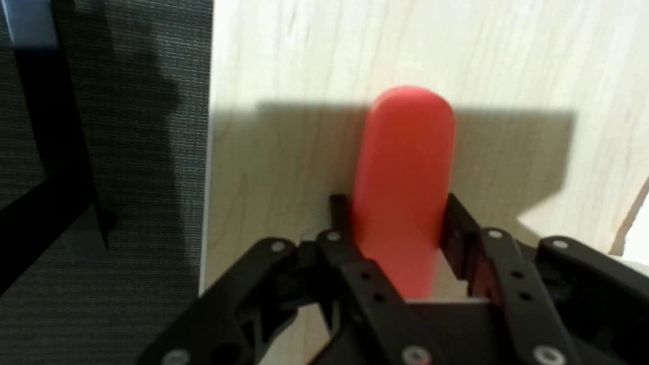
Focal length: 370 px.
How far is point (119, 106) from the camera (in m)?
0.886
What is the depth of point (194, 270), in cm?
105.6
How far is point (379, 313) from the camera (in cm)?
8.2
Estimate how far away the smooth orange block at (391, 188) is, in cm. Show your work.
Physical span ~ 3.9 cm
Opposite edges: (355, 183), (446, 198)
Span in pixels = sqrt((446 - 355)**2 + (198 - 183)**2) = 92 px
Distance = focal length * physical span / span in pixels = 370 * 3.9 / 92 = 15.7 cm
